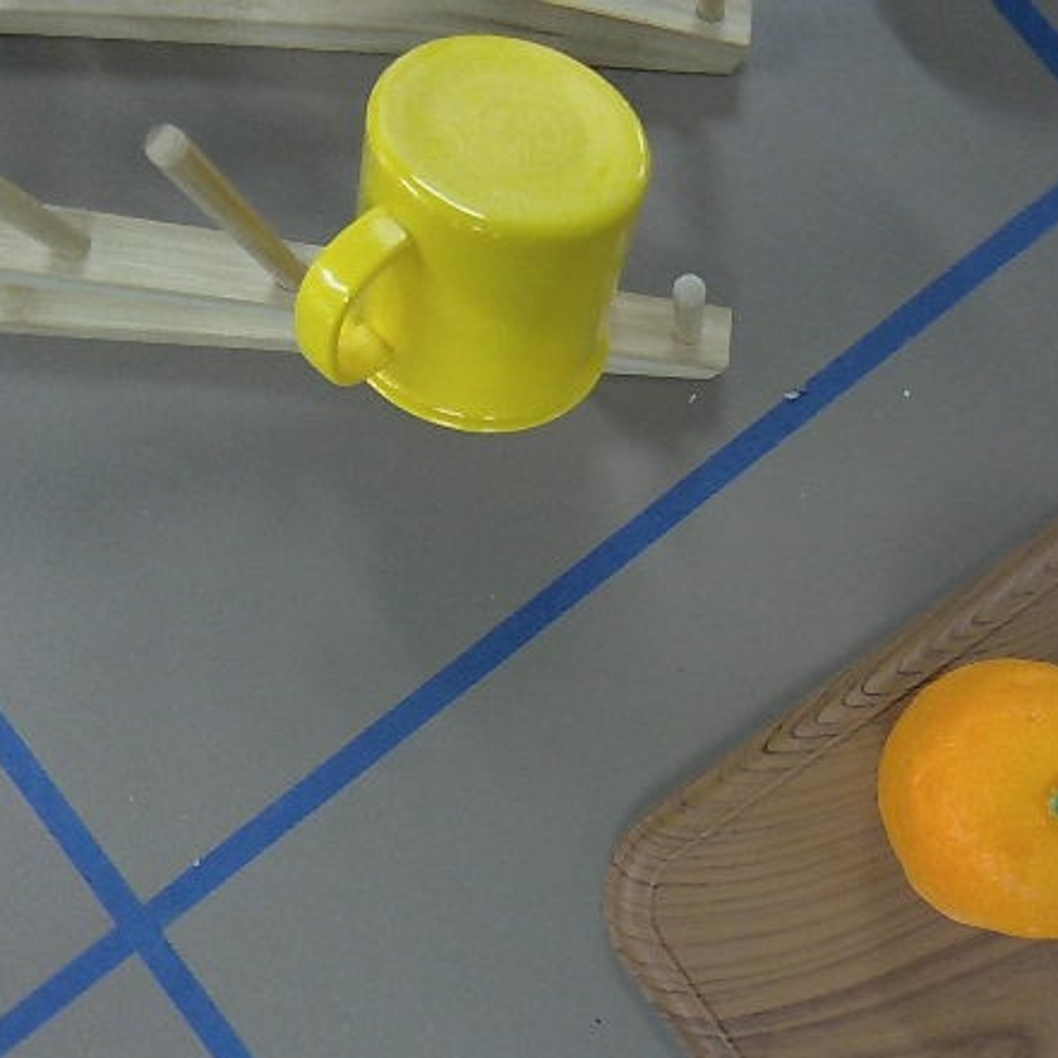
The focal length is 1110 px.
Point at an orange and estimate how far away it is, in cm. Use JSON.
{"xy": [1032, 797], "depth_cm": 27.4}
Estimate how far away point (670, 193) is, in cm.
35.7
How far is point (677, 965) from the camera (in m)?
0.33
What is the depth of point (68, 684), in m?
0.35
